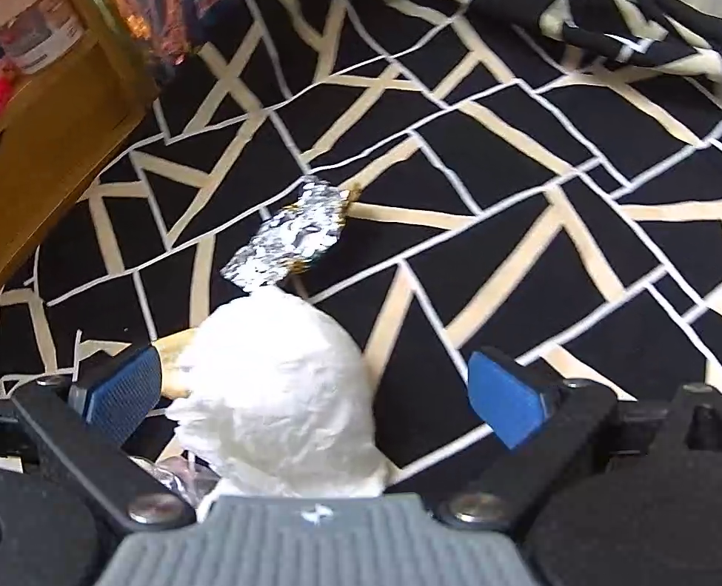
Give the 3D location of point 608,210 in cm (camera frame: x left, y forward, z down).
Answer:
(-11.6, 23.8, -3.5)

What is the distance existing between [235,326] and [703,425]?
148 mm

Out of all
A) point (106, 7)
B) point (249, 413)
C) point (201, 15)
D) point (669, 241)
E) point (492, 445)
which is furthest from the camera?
point (201, 15)

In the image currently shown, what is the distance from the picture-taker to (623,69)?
0.277 meters

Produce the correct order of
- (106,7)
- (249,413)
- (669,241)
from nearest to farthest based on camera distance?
1. (249,413)
2. (669,241)
3. (106,7)

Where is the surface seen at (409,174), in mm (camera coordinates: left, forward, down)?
(-25, 271, -59)

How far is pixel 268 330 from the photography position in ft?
0.603

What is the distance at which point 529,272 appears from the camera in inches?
9.10

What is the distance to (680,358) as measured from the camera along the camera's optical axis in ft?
0.646

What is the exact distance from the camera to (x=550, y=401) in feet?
0.322

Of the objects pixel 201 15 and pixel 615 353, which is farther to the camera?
pixel 201 15

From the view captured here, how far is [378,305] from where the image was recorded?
9.38 inches

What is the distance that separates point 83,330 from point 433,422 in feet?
0.599

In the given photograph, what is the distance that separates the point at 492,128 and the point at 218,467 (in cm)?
21.1

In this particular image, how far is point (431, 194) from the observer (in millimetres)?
262

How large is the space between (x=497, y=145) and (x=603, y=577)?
0.250 metres

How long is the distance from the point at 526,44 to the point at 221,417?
275mm

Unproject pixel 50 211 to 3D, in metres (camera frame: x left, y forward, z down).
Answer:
(0.196, 0.308, -0.047)

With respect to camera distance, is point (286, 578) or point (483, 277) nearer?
point (286, 578)

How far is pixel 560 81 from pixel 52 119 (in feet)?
1.010

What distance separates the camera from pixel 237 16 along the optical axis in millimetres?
322

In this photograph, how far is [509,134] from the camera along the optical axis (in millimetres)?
271
